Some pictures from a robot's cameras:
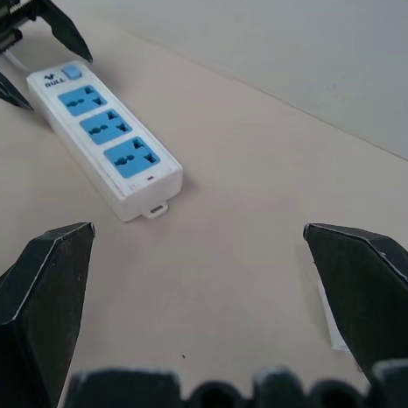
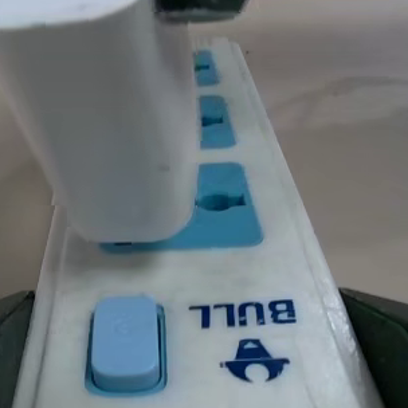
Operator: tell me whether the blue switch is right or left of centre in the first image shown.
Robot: Left
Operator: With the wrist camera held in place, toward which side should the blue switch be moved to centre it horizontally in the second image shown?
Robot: Right
